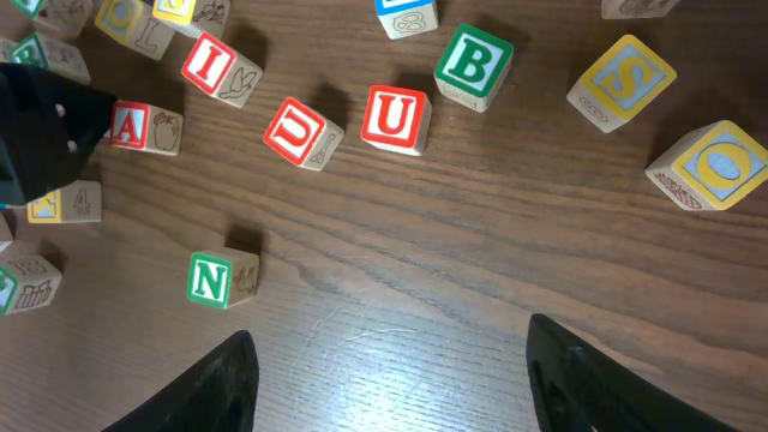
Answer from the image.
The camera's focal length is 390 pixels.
Question: Which way does the yellow cube near (x=711, y=169) travel if it's shoved inward, toward the photo's middle, right or left?
Answer: left

Question: Which way would a fan aimed from the yellow cube near (x=711, y=169) at the green block near (x=478, y=54) push the air, right or left as seen by the camera?
Answer: left

Question: If you packed items into a bag while scanning the picture left to right, would the yellow-topped cube near (x=628, y=77) go in after the red-lettered wooden cube near (x=399, y=112)?
Answer: yes

Question: Suppose the picture is drawn on a screen starting at its bottom row. Which shows up first, the green block near (x=478, y=54) or the yellow cube near (x=711, y=169)?
Answer: the yellow cube

